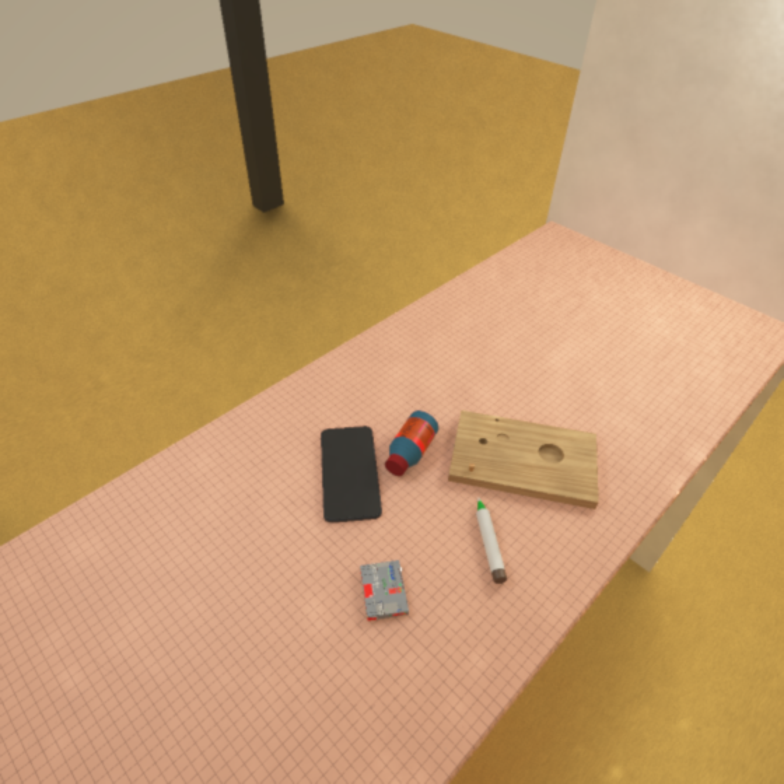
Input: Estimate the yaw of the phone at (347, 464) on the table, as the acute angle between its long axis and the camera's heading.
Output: 8°
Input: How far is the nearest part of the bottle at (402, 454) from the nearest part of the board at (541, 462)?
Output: 26 mm
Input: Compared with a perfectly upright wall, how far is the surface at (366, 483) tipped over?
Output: 90°
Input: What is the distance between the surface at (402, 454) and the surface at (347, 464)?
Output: 81 mm
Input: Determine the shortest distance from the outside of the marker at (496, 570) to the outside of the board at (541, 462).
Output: 24 mm
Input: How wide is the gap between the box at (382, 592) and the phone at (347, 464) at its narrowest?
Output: 65 mm
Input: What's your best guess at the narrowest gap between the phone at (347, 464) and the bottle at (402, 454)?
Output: 14 mm
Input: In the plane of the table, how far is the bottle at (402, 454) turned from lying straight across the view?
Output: 62°
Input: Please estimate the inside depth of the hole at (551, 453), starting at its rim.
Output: 11 mm
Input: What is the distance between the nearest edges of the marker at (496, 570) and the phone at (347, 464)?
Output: 122 mm
